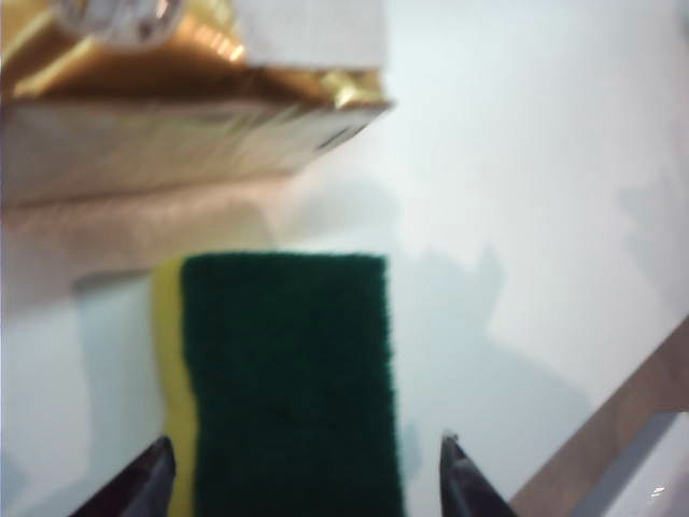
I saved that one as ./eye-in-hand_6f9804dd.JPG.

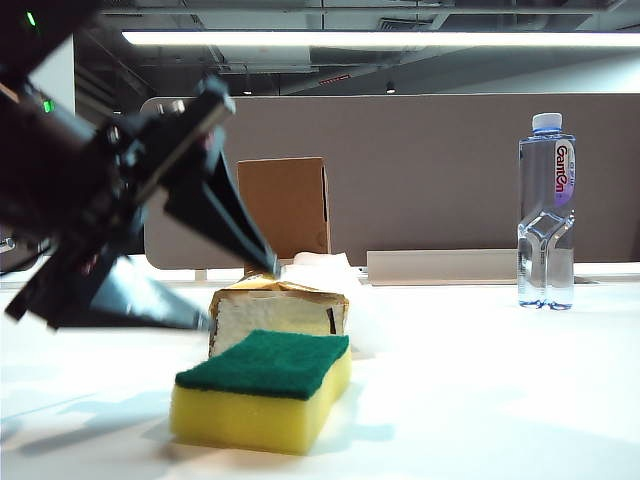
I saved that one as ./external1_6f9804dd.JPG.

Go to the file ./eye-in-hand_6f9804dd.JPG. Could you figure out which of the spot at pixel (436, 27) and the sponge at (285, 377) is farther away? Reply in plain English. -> Of the spot at pixel (436, 27) and the sponge at (285, 377), the more remote from the camera is the spot at pixel (436, 27).
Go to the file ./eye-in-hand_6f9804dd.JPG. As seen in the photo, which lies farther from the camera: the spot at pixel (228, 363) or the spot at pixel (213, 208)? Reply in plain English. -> Looking at the spot at pixel (228, 363) and the spot at pixel (213, 208), the one further back is the spot at pixel (213, 208).
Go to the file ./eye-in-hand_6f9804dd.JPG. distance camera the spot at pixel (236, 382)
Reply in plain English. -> From where the picture was taken, the spot at pixel (236, 382) is about 135 mm away.
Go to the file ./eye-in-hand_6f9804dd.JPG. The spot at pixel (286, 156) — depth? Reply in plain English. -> The spot at pixel (286, 156) lies at roughly 158 mm from the camera.
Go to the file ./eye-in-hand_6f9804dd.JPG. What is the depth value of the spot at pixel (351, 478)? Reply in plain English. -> The estimated depth of the spot at pixel (351, 478) from the camera is 144 mm.
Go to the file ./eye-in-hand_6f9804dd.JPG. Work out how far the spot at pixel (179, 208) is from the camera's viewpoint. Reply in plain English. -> Along the camera's viewing axis, the spot at pixel (179, 208) is 151 mm out.
